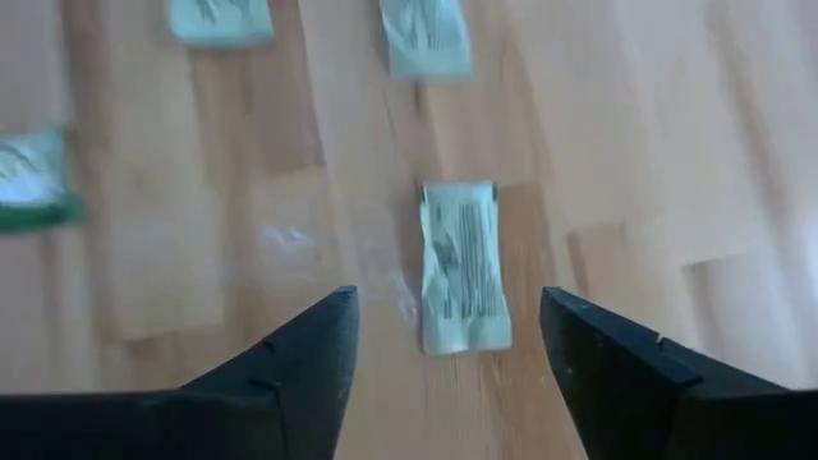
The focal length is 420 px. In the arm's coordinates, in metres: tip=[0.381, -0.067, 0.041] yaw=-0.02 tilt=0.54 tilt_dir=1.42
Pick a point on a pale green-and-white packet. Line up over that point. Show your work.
Pale green-and-white packet: at (467, 321)
Where the gripper would land: (434, 303)
Error right in the picture ≈ 0.012 m
Error up in the picture ≈ -0.006 m
Picture right, in the arm's axes = (cos(yaw), sin(yaw)) = (cos(-0.02), sin(-0.02)) = (1.000, -0.020)
Picture up, in the arm's axes = (-sin(yaw), cos(yaw)) = (0.020, 1.000)
Move = error right × picture right + error up × picture up = 0.012 × (1.000, -0.020) + (-0.006) × (0.020, 1.000) = (0.012, -0.006) m
New position = tip + move = (0.381, -0.067) + (0.012, -0.006) = (0.393, -0.073) m
Length of the move = √(0.012² + (-0.006)²) = 0.013 m
Lined up before the move (within 0.02 m)? 0.013 < 0.02, so yes
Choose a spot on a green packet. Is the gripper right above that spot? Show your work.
Green packet: at (38, 199)
Where the gripper would land: (434, 303)
Error right in the picture ≈ -0.137 m
Error up in the picture ≈ 0.034 m
Picture right, in the arm's axes = (cos(yaw), sin(yaw)) = (cos(-0.02), sin(-0.02)) = (1.000, -0.020)
Picture up, in the arm's axes = (-sin(yaw), cos(yaw)) = (0.020, 1.000)
Move = error right × picture right + error up × picture up = -0.137 × (1.000, -0.020) + 0.034 × (0.020, 1.000) = (-0.136, 0.037) m
New position = tip + move = (0.381, -0.067) + (-0.136, 0.037) = (0.245, -0.030) m
Length of the move = √((-0.136)² + 0.037²) = 0.141 m
Lined up (within 0.02 m)? 0.141 ≥ 0.02, so no
